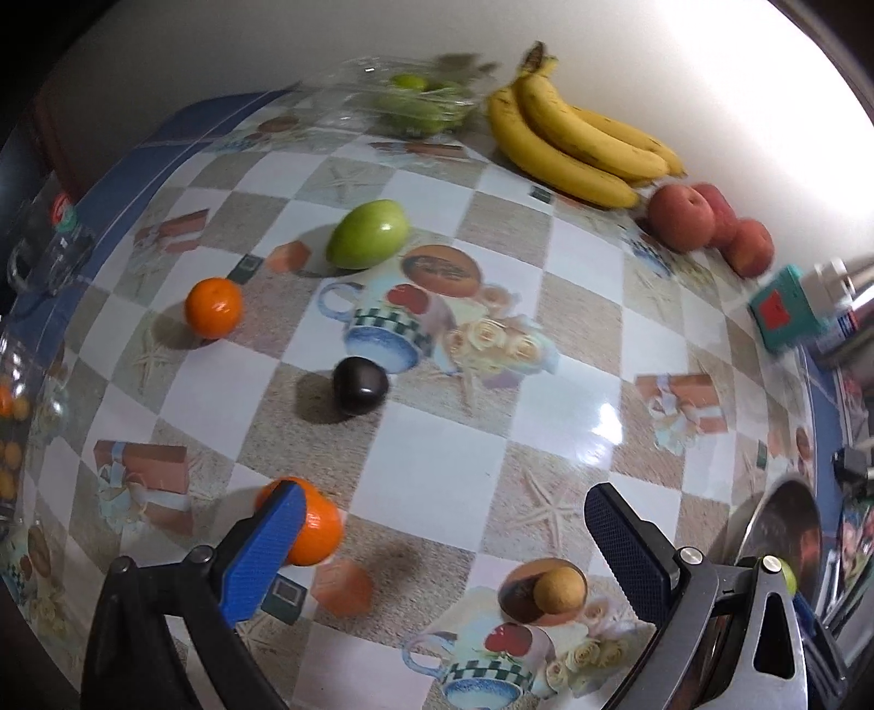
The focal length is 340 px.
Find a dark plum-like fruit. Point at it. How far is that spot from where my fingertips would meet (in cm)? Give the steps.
Where the fingertips would meet: at (441, 472), depth: about 13.1 cm
Dark plum-like fruit: at (361, 385), depth: about 15.5 cm
Ahead = object depth - fingertip depth = 15.5 - 13.1 = 2.4 cm
Right of the fingertips: about -3.8 cm
Down from the fingertips: about -3.4 cm
Total distance = sqrt(ahead^2 + right^2 + down^2) = sqrt(2.4^2 + (-3.8)^2 + (-3.4)^2) = 5.6 cm
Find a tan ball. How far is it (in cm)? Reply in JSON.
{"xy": [560, 588], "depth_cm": 13.2}
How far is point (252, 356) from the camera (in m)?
0.173
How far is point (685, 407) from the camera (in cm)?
20.0
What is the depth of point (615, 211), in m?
0.271
